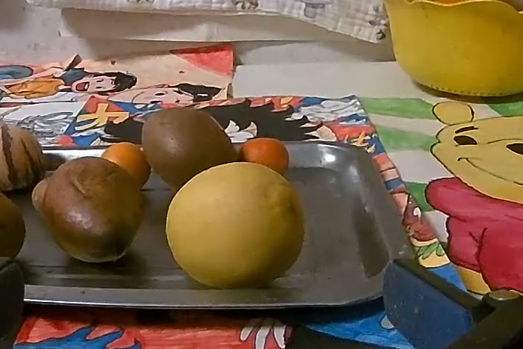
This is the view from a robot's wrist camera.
Want the kiwi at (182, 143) closer to the image centre? Push it from which side, right or left? Return JSON.
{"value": "left"}
Leaving out the nearer of the round yellow fruit at (236, 221) and the kiwi to the camera, is the kiwi the one left? Return JSON.
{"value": "yes"}
If the centre marker had to be moved to sit on the metal tray at (352, 218), should the marker go left or right? Return JSON.
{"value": "right"}
Is the kiwi more or less of a hazard to an arm working on the left side of the view than to one on the right? Return JSON.
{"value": "more"}
